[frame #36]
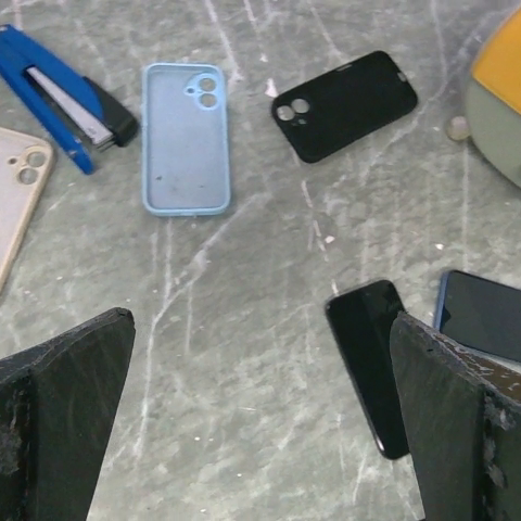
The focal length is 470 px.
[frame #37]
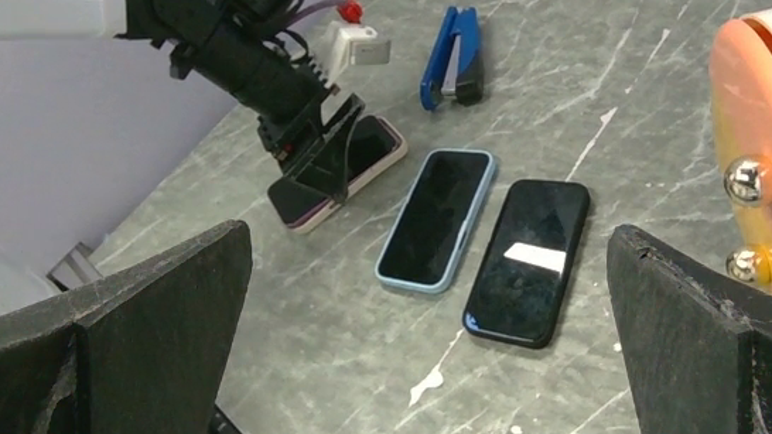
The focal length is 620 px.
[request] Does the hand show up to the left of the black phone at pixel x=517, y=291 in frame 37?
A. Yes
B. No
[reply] A. Yes
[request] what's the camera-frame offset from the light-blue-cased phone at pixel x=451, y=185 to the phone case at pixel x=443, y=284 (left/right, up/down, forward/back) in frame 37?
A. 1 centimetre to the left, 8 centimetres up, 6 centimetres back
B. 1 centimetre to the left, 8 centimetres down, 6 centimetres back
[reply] B. 1 centimetre to the left, 8 centimetres down, 6 centimetres back
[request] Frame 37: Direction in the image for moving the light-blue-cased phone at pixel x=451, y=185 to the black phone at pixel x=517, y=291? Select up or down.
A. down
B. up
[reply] A. down
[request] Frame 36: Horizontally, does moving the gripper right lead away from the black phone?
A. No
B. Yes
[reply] A. No
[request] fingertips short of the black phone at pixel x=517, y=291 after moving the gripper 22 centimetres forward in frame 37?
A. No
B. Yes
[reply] A. No
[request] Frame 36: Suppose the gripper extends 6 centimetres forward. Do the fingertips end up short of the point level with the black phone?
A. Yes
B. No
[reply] A. Yes
